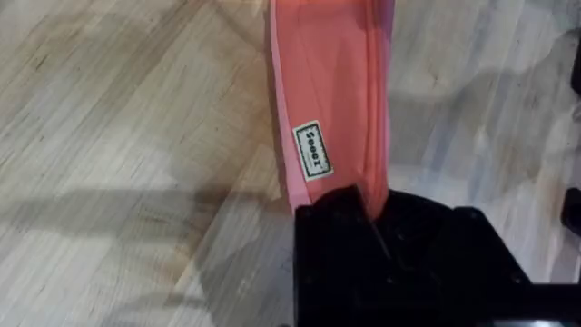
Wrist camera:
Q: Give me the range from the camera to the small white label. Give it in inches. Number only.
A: 8.5
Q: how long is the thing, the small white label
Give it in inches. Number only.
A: 1.4
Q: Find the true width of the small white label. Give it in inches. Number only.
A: 0.7
